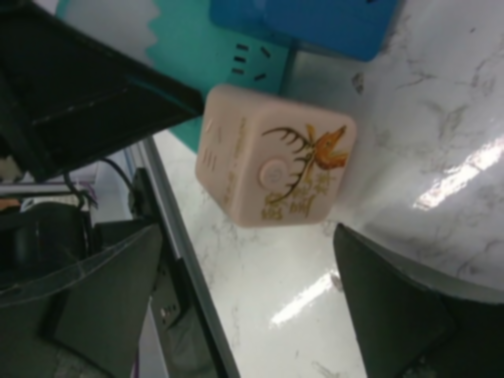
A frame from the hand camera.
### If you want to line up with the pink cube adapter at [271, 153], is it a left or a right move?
right

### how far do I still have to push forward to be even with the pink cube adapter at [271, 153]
0.012m

